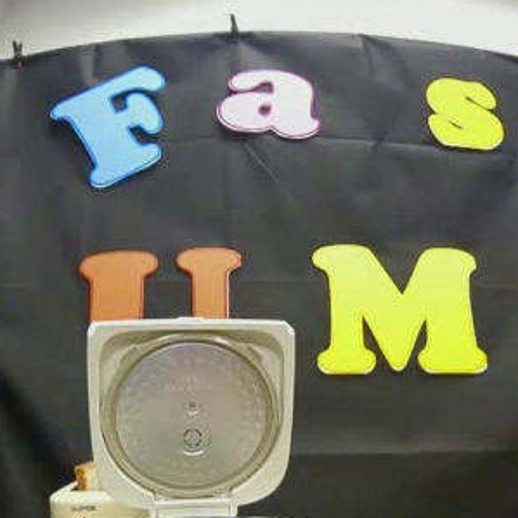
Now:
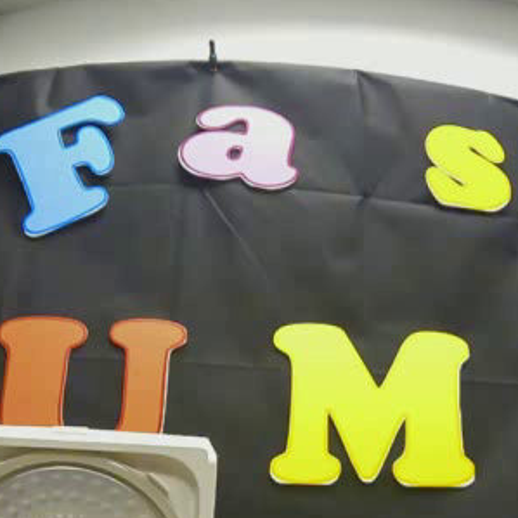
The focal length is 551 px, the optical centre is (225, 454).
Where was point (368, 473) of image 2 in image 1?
[398, 363]
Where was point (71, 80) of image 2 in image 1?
[111, 54]
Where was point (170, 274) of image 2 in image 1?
[221, 212]
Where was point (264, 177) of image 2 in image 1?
[292, 129]
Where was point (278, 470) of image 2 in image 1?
[324, 362]
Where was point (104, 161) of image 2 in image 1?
[154, 123]
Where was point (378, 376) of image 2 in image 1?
[401, 285]
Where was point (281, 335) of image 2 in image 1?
[318, 255]
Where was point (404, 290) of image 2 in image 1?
[418, 216]
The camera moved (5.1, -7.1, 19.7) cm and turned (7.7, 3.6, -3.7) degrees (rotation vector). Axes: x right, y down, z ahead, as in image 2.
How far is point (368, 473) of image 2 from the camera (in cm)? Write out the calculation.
Match in image 1: (398, 363)
Lens distortion: too large to triangulate
Depth: about 85.6 cm
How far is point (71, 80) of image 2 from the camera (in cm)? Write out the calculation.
Match in image 1: (111, 54)
Lens distortion: too large to triangulate
Depth: about 85.6 cm
